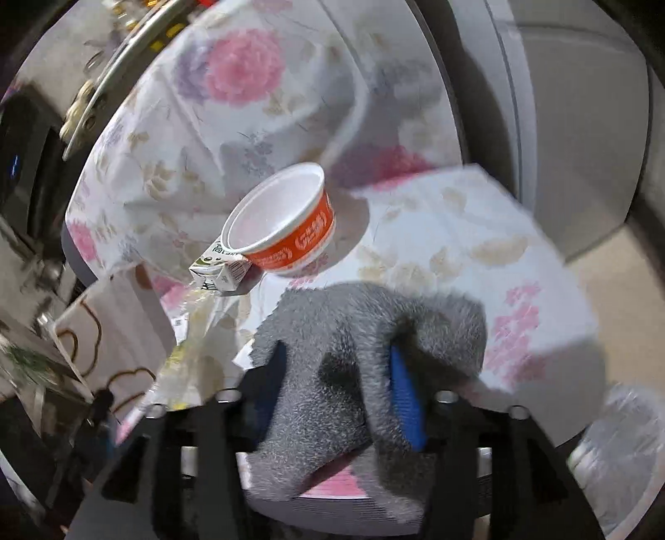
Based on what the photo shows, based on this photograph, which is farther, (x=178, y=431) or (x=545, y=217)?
(x=545, y=217)

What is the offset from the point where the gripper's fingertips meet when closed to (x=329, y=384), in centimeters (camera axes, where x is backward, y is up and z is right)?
(-1.1, -2.2, -0.4)

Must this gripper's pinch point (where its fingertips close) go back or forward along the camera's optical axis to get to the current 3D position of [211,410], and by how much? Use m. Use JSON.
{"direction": "back", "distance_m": 0.062}

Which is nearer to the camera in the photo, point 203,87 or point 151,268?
point 203,87

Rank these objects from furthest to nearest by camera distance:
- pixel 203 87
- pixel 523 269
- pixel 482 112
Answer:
1. pixel 482 112
2. pixel 203 87
3. pixel 523 269

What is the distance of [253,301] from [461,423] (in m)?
0.28

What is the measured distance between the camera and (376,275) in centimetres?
24.0

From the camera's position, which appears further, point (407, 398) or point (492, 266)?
point (492, 266)

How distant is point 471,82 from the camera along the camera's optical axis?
302mm

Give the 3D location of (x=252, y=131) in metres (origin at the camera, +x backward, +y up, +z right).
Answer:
(-0.262, 0.187, -0.101)

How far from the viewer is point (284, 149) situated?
28.7 centimetres

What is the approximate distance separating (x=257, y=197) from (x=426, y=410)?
1.080 ft

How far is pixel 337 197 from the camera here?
0.35 meters

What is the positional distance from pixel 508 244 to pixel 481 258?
28 millimetres

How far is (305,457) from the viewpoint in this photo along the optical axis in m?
0.13

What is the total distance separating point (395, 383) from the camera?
9.3 cm

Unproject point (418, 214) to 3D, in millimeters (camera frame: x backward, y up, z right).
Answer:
(-252, 72, 87)

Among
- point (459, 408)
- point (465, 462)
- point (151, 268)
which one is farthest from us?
point (151, 268)

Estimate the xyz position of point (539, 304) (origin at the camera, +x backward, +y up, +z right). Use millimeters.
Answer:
(-140, -15, 146)

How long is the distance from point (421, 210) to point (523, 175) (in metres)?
0.28

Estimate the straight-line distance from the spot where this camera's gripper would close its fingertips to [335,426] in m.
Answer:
0.05

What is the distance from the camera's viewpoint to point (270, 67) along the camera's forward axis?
208mm

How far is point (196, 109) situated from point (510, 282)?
386 millimetres

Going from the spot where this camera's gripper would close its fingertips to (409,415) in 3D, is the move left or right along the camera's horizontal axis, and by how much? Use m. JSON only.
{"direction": "right", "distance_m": 0.024}

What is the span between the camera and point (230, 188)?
321 millimetres

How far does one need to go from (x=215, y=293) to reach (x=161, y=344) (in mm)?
147

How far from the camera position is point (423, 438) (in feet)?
0.21
